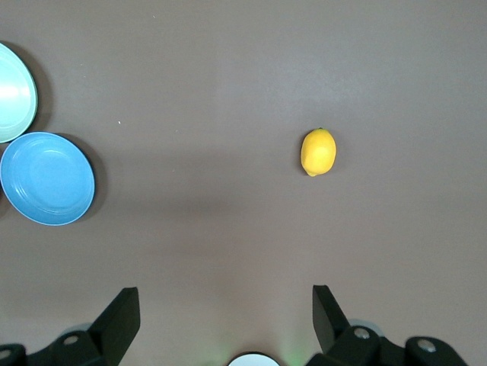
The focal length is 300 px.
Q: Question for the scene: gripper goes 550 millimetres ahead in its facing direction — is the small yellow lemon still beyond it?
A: No
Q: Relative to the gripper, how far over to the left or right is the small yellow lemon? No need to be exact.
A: 146 millimetres right
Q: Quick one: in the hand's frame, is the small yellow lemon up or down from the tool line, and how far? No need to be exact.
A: 77 millimetres up
